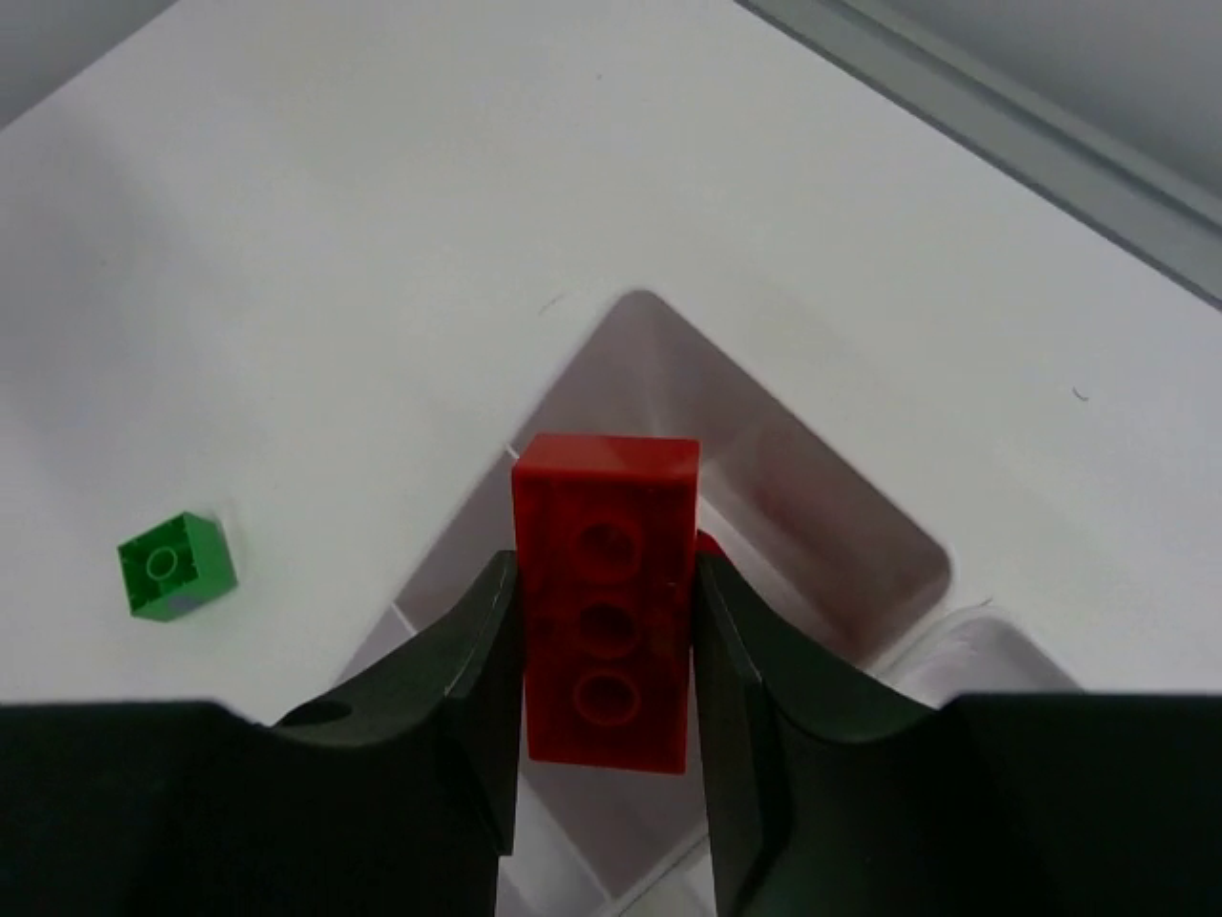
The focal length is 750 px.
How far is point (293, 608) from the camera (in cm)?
29.9
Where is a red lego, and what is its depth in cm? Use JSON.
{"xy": [604, 505], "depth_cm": 12.5}
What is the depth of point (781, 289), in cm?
31.3
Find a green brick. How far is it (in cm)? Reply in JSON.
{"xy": [176, 564], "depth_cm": 29.4}
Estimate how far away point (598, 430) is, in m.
0.208
